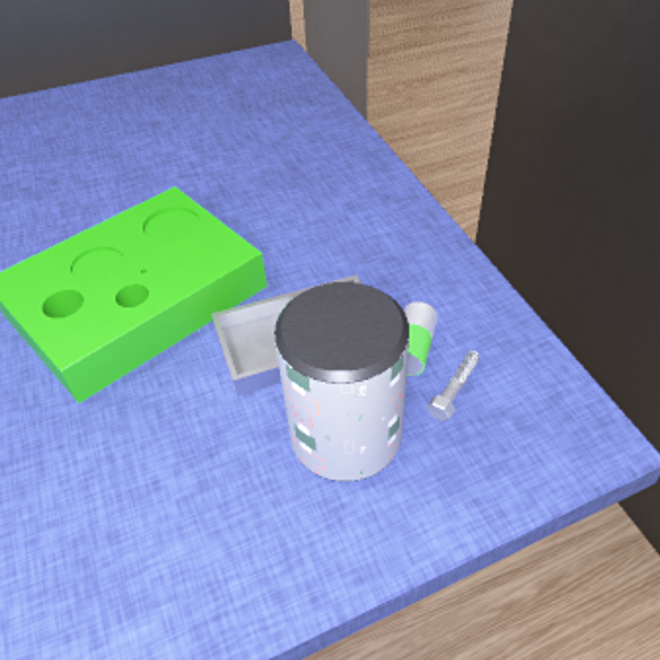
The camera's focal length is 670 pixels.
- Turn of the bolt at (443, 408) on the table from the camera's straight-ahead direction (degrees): 36
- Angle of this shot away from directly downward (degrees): 42
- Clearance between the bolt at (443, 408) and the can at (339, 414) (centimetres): 1.9
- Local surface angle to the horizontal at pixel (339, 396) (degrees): 90
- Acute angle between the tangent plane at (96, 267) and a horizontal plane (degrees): 1
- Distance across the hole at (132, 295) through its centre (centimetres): 2.4
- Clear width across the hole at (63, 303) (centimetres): 2.8
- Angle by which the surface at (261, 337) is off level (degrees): 0
